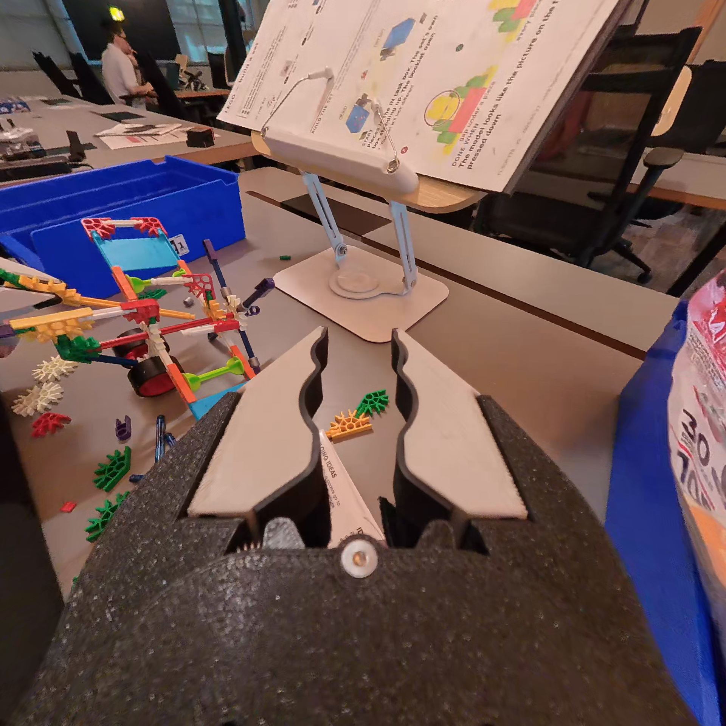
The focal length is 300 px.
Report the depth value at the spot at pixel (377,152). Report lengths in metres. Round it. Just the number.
0.28
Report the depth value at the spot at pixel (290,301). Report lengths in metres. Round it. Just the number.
0.42
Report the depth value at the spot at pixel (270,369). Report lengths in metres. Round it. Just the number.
0.10
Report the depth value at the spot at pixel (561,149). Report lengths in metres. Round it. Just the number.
1.07
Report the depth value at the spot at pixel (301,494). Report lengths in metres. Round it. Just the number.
0.07
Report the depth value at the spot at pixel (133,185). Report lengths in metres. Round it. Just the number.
0.55
